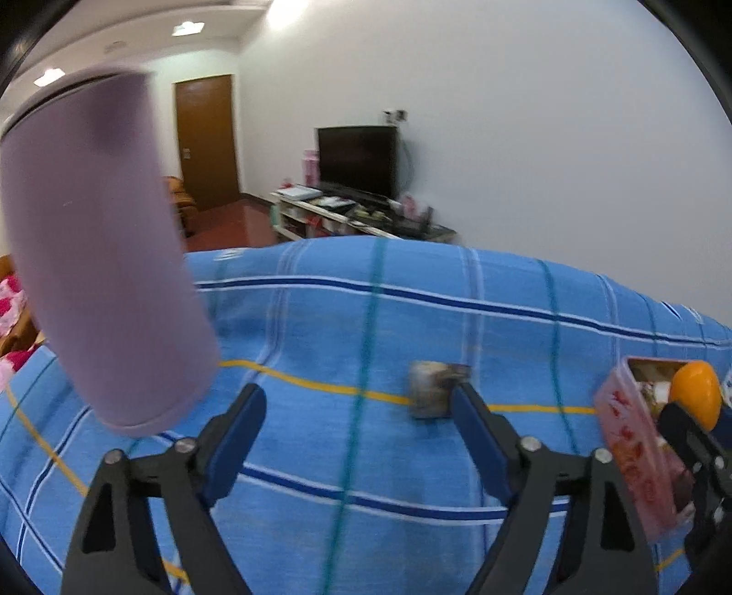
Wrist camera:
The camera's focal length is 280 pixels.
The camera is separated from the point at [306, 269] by twenty-three centimetres.
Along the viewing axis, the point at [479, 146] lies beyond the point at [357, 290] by eighty-nine centimetres.
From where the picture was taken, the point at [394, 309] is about twenty-one centimetres away.
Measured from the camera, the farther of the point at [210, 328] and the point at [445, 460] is the point at [210, 328].
